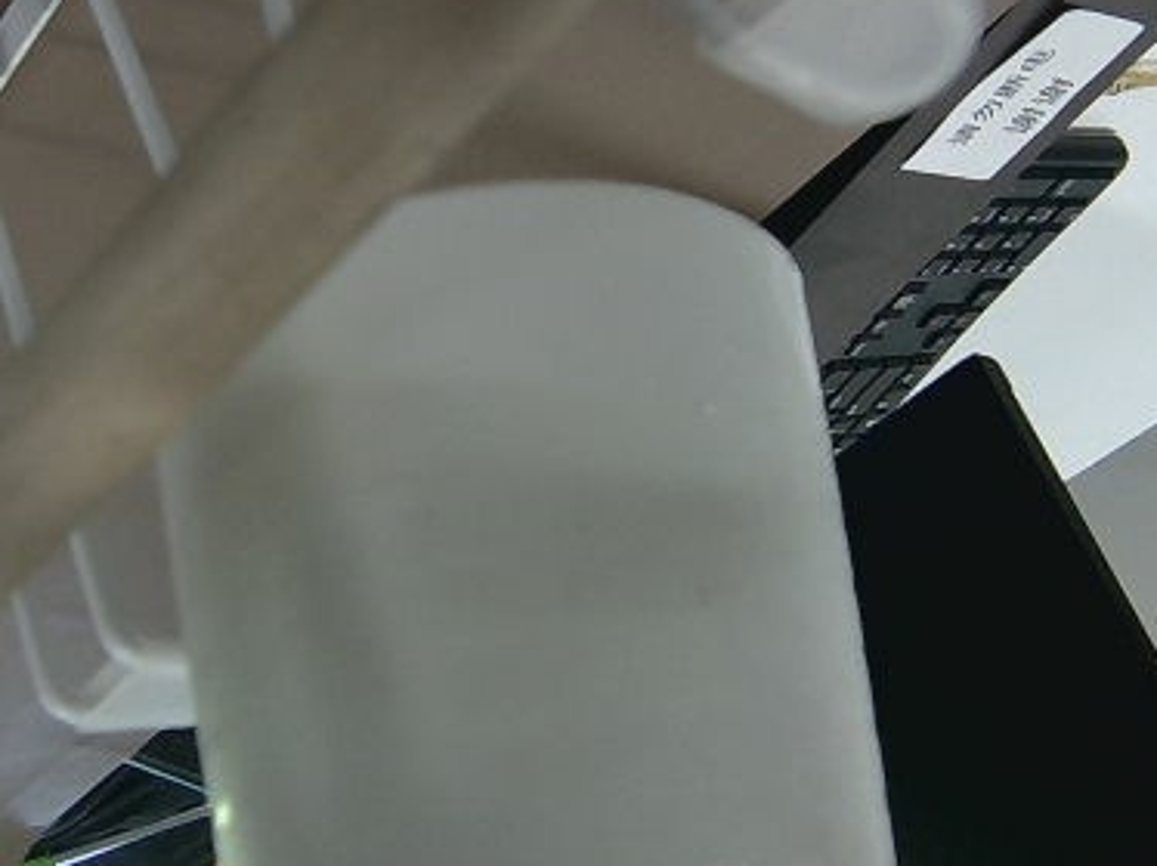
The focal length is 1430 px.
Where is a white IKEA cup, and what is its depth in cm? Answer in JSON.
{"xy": [530, 688], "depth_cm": 11.1}
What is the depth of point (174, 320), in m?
0.101
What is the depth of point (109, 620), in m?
0.192
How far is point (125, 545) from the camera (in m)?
0.192
